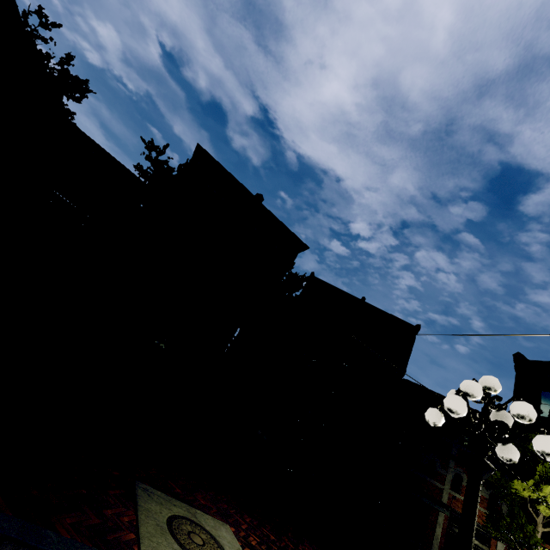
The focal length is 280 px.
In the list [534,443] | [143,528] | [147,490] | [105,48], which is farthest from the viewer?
[105,48]

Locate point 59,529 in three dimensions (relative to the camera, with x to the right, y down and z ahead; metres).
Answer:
(-2.16, 2.56, 2.77)

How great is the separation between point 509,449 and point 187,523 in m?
4.81

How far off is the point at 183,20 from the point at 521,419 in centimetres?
11090

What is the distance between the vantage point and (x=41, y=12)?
35.1ft

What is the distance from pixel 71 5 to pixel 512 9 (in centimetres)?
11994

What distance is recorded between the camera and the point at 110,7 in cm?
7344

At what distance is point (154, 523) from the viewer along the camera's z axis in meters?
3.81

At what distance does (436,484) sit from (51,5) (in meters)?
117

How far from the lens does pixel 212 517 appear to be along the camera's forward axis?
16.8 ft

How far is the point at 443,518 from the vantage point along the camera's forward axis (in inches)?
661

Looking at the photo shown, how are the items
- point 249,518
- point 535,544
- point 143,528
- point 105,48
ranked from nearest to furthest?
point 143,528
point 249,518
point 535,544
point 105,48

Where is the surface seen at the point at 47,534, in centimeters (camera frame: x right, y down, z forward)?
(-198, 227, 240)

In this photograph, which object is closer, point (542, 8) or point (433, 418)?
point (433, 418)

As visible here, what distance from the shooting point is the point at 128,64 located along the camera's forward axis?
257 ft

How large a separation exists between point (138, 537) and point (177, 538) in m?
0.72

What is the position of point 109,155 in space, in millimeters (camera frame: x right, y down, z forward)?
(-10208, -7344, 16969)

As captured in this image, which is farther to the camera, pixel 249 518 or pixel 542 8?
pixel 542 8

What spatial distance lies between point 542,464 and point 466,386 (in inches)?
686

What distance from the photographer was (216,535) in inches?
179

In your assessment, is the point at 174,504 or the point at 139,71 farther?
the point at 139,71

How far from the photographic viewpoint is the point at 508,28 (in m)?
79.6

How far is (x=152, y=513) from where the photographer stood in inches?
159
